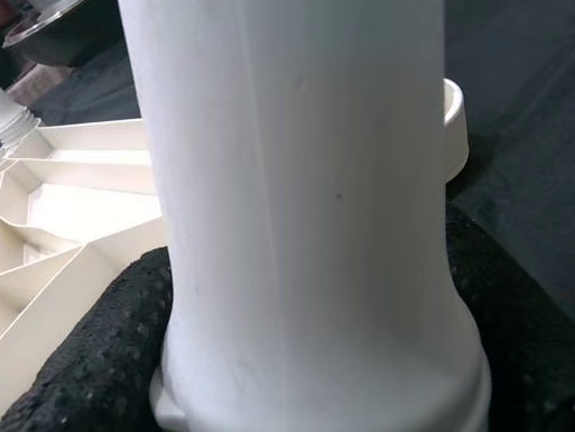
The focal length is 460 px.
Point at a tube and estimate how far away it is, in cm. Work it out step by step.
Location: (293, 175)
Edge pixels: (169, 232), (444, 207)
Apparent size = √((444 - 169)² + (232 - 207)²) = 276 px
Actual size ≈ 3.7 cm
Depth = focal length × actual size / apparent size = 460 × 3.7 / 276 = 6.2 cm
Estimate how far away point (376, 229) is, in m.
0.057
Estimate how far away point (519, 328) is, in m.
0.060
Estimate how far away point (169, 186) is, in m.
0.062
